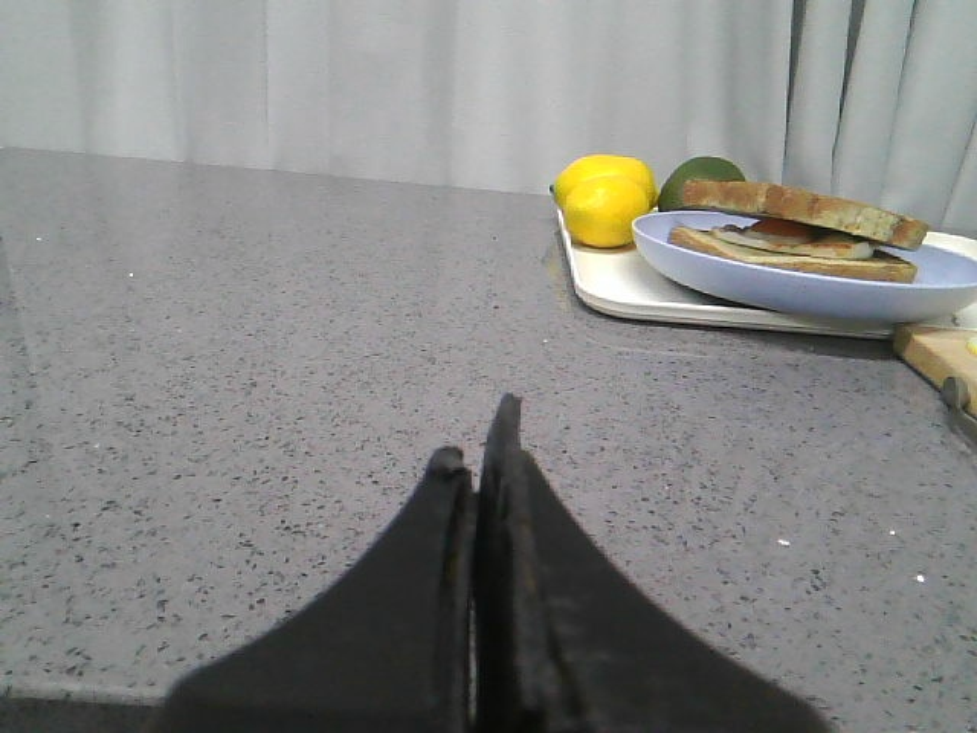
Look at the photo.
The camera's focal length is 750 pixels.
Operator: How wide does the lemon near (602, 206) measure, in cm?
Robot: 6.6
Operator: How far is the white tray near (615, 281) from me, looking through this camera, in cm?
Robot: 52.2
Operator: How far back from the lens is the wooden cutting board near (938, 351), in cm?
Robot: 40.1
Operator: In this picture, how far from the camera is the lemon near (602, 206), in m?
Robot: 0.566
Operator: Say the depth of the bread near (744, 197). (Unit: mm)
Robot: 480
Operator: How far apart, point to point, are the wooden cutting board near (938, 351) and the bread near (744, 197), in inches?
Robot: 5.7
